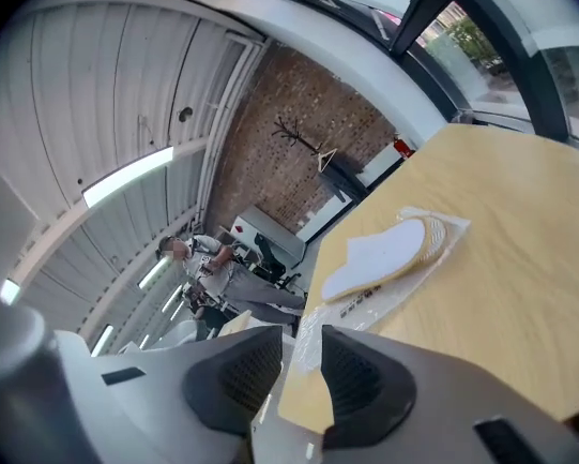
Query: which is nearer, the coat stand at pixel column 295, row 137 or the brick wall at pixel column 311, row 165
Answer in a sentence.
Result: Of the brick wall at pixel column 311, row 165 and the coat stand at pixel column 295, row 137, the one nearer the lens is the coat stand.
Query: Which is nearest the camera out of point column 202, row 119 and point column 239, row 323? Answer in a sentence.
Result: Out of point column 202, row 119 and point column 239, row 323, closest to the camera is point column 239, row 323.
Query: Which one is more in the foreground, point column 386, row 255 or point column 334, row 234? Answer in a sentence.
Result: Checking point column 386, row 255 against point column 334, row 234, the one with less depth is point column 386, row 255.
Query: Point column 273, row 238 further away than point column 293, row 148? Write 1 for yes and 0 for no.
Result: 1
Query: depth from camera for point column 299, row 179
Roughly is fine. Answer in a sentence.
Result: The range from the camera to point column 299, row 179 is 2.8 m.
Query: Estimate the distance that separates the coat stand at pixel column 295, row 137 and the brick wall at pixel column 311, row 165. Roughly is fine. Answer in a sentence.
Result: The direct distance between the coat stand at pixel column 295, row 137 and the brick wall at pixel column 311, row 165 works out to 0.6 m.
